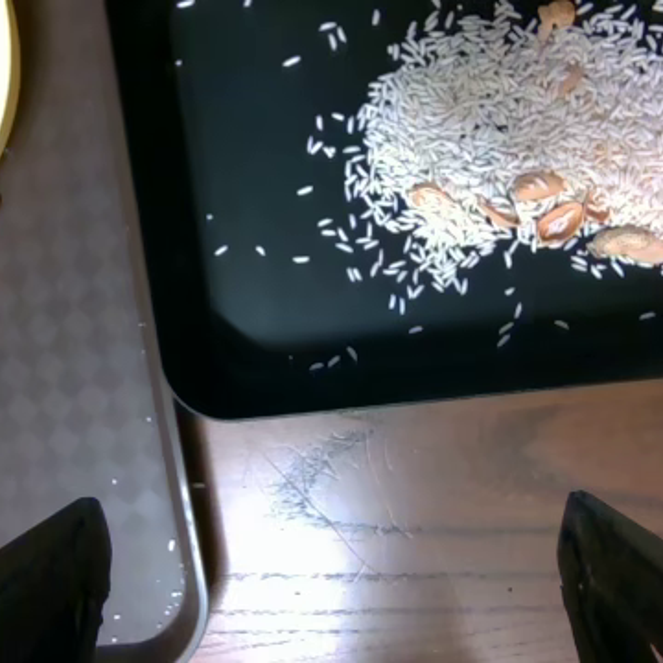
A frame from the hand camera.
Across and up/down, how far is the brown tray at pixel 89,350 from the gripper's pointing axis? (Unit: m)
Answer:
left by 0.11, down by 0.05
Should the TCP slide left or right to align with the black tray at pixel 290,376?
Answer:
left
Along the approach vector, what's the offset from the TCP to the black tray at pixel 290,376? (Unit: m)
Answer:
0.16
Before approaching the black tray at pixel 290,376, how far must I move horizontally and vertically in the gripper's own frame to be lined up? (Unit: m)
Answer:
left by 0.01, down by 0.06
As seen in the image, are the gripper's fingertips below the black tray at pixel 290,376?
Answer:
yes
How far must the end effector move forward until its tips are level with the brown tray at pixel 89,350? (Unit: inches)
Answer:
7
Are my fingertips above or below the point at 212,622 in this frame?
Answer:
above
